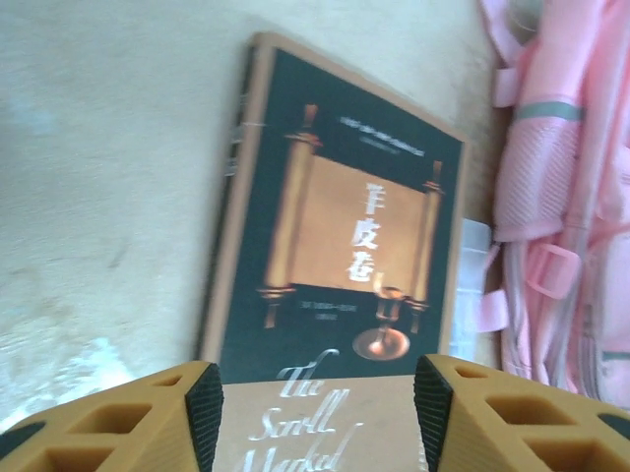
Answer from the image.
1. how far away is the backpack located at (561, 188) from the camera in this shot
24.8 centimeters
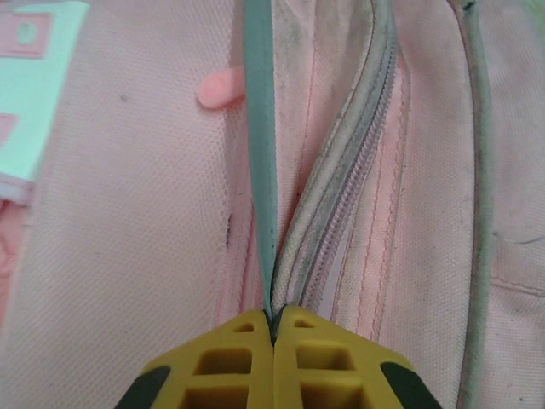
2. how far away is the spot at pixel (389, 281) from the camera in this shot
12.2 centimeters
